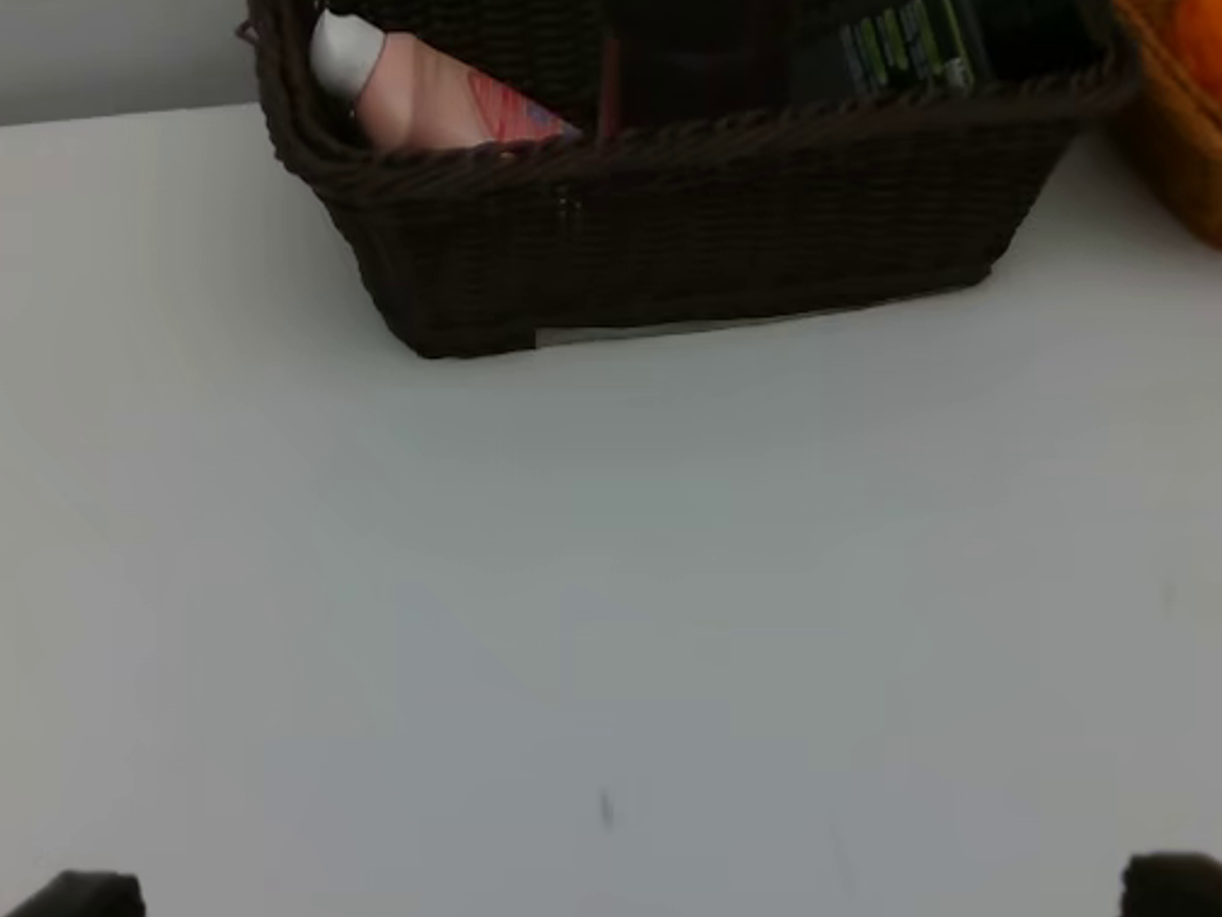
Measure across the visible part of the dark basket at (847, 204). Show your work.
Physical size ≈ 26.3 cm
Edge pixels: (280, 158), (1058, 158)
Apparent size = 1058 - 280 = 778 px
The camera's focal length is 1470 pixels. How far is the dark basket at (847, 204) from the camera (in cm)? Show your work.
Distance = focal length * physical size / apparent size = 1470 * 26.3 / 778 = 49.7 cm
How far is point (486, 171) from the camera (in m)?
0.458
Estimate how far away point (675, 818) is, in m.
0.422
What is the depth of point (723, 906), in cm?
40.5
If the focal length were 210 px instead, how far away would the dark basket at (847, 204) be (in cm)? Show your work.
Distance = focal length * physical size / apparent size = 210 * 26.3 / 778 = 7.1 cm
